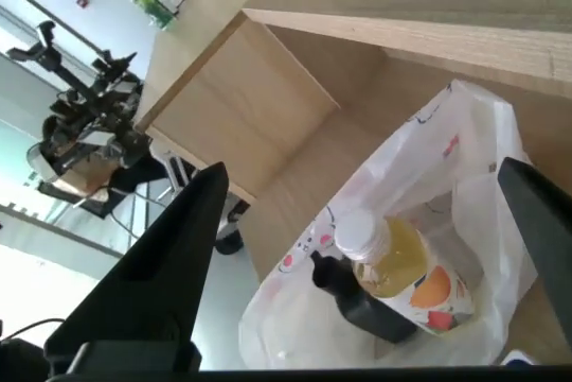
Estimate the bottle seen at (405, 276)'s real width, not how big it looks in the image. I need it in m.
~0.059 metres

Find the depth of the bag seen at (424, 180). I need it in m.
~0.342 metres

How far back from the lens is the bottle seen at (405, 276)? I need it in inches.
~10.7 inches

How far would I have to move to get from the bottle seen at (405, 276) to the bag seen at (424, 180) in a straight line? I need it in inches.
~4.3 inches

